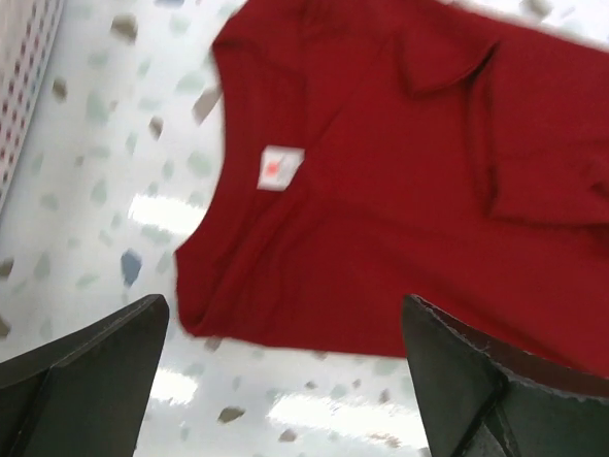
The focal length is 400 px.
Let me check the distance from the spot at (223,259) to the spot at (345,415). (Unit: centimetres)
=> 12.5 centimetres.
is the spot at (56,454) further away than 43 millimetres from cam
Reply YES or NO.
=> YES.
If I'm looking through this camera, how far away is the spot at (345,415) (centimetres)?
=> 25.1 centimetres.
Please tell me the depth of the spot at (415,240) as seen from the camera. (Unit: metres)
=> 0.262 metres.
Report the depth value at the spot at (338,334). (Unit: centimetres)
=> 25.2 centimetres.
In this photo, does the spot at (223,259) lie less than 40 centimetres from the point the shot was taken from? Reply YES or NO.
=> YES.
